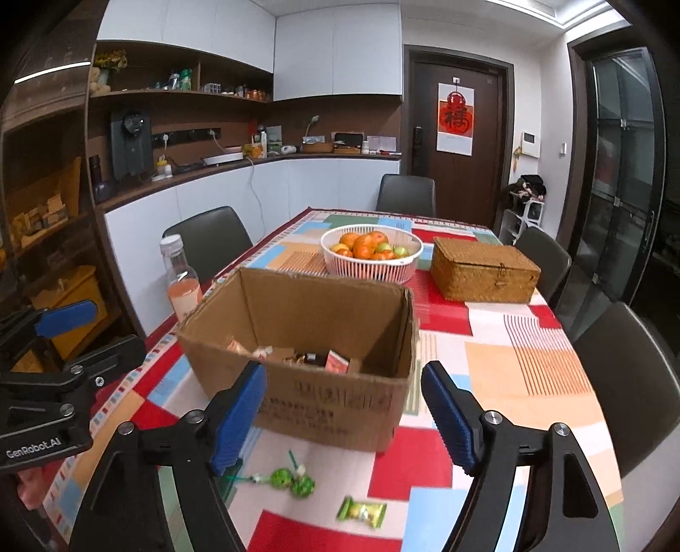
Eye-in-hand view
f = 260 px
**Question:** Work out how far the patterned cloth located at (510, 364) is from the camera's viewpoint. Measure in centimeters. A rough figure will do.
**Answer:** Approx. 38 centimeters

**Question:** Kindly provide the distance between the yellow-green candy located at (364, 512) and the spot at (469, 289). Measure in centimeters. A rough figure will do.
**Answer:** Approx. 48 centimeters

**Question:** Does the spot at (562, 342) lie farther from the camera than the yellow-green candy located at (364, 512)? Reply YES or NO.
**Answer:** YES

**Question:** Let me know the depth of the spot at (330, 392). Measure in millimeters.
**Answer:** Approx. 207 millimeters

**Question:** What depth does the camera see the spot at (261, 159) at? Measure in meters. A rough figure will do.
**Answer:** Approx. 1.61 meters

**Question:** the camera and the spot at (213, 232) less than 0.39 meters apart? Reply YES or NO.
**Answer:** NO

